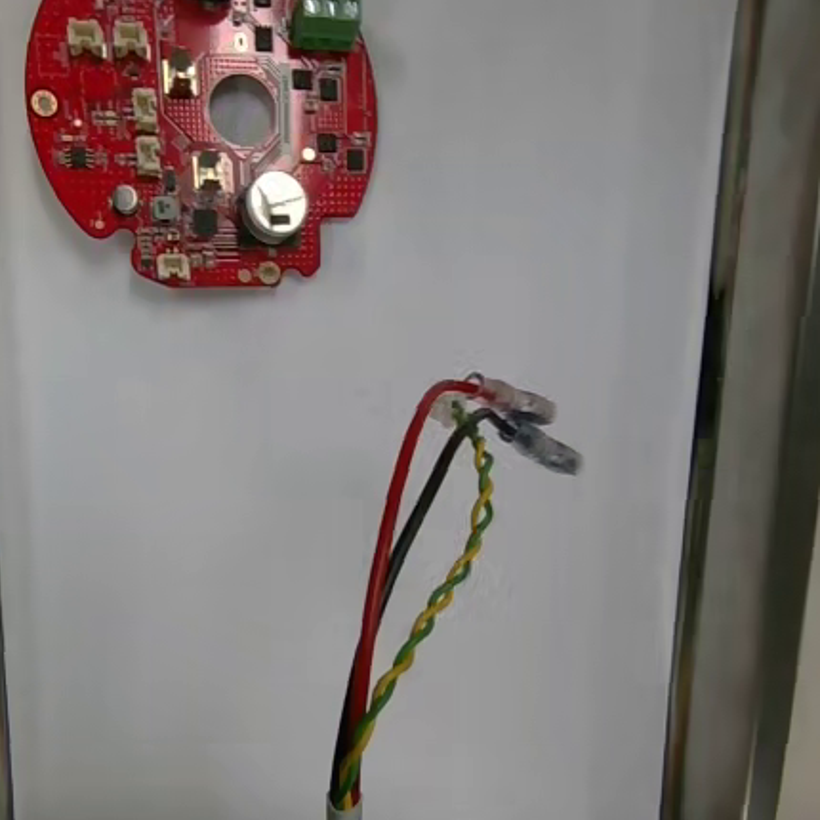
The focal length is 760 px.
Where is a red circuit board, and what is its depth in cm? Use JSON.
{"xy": [84, 128], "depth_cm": 19.0}
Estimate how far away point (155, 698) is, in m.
0.23
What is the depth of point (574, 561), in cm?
23.5
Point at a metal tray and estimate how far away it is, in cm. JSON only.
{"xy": [754, 468], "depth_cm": 21.5}
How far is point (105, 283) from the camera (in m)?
0.21
